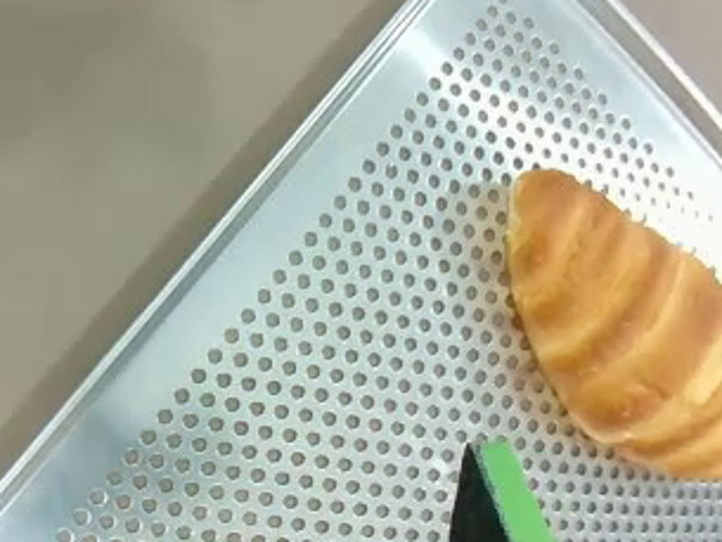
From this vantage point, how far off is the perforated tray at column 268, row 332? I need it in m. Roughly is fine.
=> Around 0.27 metres.
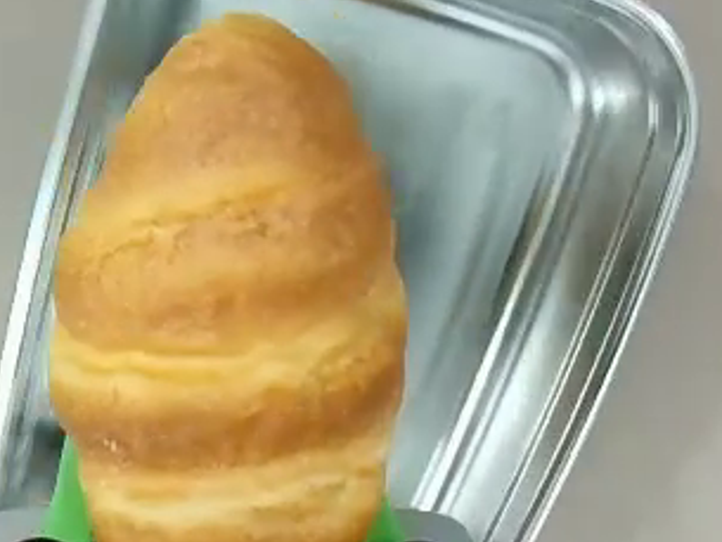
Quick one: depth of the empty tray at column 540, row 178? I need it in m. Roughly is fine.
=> Around 0.22 metres.
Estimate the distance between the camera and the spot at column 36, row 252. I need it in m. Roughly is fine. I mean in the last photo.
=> Around 0.17 metres.
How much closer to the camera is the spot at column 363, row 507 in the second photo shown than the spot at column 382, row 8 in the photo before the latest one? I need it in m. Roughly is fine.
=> 0.18 metres.
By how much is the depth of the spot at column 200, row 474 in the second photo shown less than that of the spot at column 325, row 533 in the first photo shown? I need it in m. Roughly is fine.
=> 0.17 metres.
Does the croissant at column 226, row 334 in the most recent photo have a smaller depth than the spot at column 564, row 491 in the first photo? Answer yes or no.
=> Yes.
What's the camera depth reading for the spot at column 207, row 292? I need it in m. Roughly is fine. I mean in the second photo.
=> Around 0.10 metres.
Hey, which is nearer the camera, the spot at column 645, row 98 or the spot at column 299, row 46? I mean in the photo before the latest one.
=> The spot at column 299, row 46.
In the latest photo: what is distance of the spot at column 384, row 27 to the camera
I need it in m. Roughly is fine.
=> Around 0.21 metres.
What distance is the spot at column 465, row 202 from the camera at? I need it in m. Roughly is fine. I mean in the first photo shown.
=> Around 0.30 metres.
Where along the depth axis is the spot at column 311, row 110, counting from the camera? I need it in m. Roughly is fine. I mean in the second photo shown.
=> Around 0.10 metres.
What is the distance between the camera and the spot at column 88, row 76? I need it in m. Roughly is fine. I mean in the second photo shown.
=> Around 0.16 metres.
